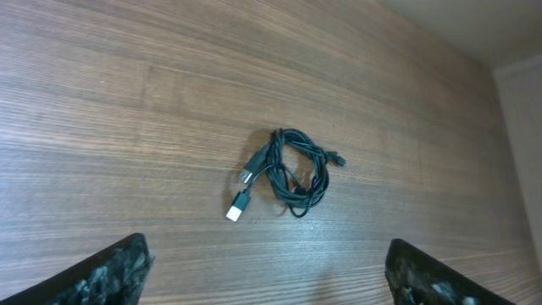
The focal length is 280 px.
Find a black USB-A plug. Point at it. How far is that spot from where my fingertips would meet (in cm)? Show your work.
Where the fingertips would meet: at (268, 250), depth ≈ 9.5 cm
Black USB-A plug: at (241, 200), depth ≈ 28.9 cm
Forward = object depth − fingertip depth = 28.9 − 9.5 = 19.4 cm
Right of the fingertips ≈ -3.0 cm
Down from the fingertips ≈ 1.6 cm
Distance = √(forward² + right² + down²) = √(19.4² + (-3.0)² + 1.6²) = 19.7 cm
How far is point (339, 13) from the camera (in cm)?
47.3
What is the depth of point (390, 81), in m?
0.51
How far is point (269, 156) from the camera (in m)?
0.32
